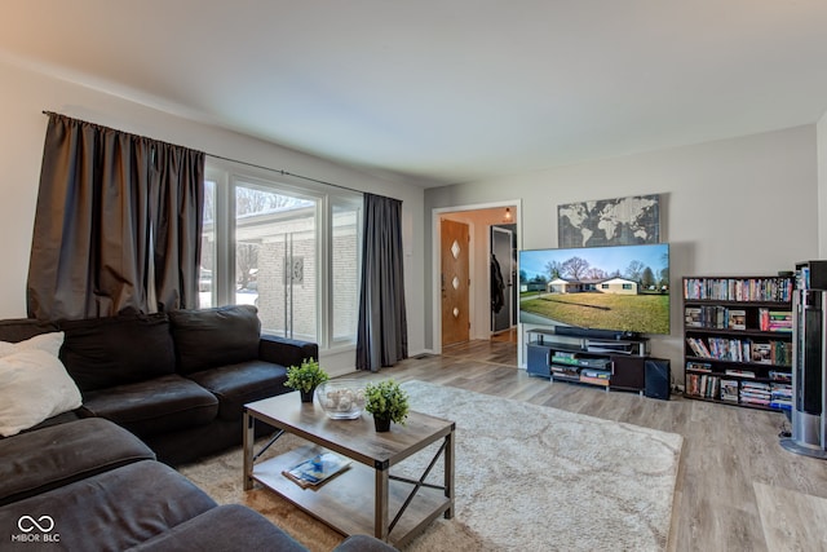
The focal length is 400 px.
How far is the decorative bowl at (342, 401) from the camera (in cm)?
196.4
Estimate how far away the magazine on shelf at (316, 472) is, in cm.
213.6
